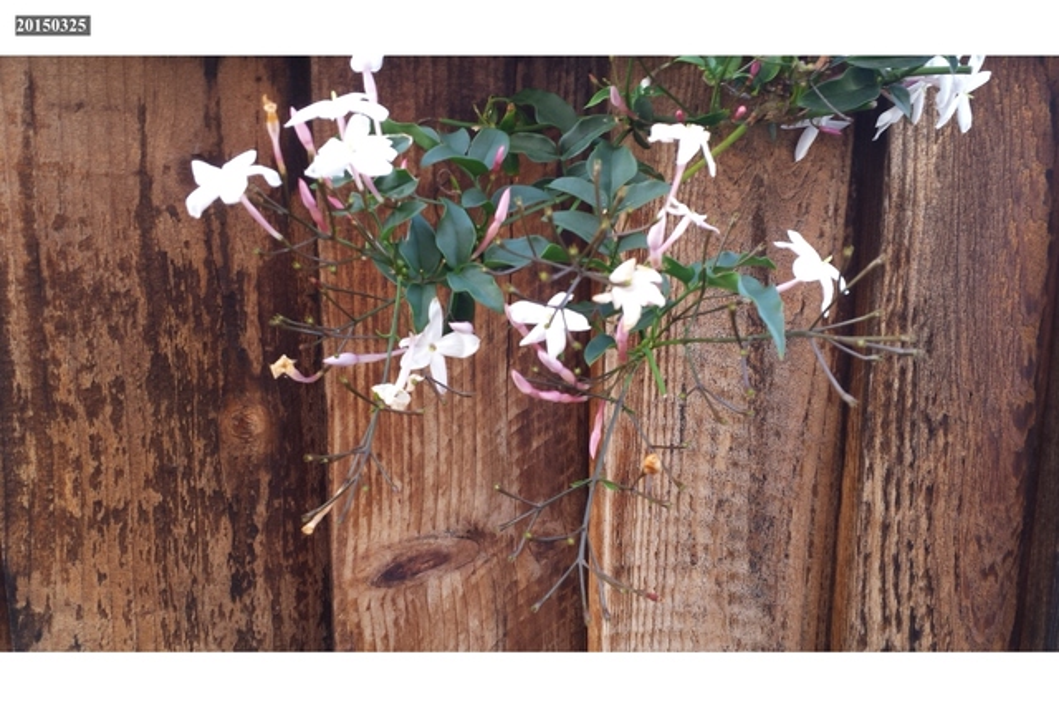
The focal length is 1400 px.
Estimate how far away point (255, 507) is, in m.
0.59
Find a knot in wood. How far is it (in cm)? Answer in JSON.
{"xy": [247, 429], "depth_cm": 58.2}
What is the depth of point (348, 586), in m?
0.58
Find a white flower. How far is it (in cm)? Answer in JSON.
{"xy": [341, 110], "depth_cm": 46.6}
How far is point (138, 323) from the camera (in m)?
0.57
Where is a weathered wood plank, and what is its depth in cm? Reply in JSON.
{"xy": [962, 381], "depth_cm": 58.3}
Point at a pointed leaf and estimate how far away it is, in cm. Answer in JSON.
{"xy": [766, 308], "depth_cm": 43.5}
